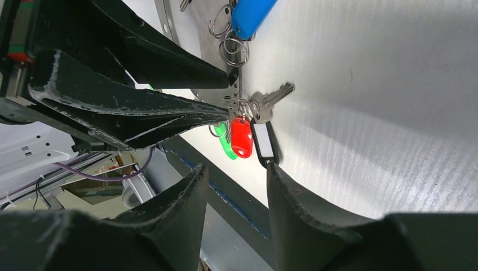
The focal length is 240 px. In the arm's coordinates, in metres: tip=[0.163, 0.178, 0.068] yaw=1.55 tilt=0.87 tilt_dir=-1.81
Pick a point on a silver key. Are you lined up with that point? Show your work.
Silver key: at (271, 97)
Spot straight below the gripper: (296, 128)
Error right in the picture ≈ -0.025 m
Error up in the picture ≈ 0.015 m
Picture right, in the arm's axes = (cos(yaw), sin(yaw)) = (cos(1.55), sin(1.55)) = (0.021, 1.000)
Picture up, in the arm's axes = (-sin(yaw), cos(yaw)) = (-1.000, 0.021)
Move = error right × picture right + error up × picture up = -0.025 × (0.021, 1.000) + 0.015 × (-1.000, 0.021) = (-0.016, -0.025) m
Goal = tip + move = (0.163, 0.178) + (-0.016, -0.025) = (0.147, 0.153) m
Length of the move = √((-0.016)² + (-0.025)²) = 0.030 m
Lined up (within 0.02 m)? 0.030 ≥ 0.02, so no
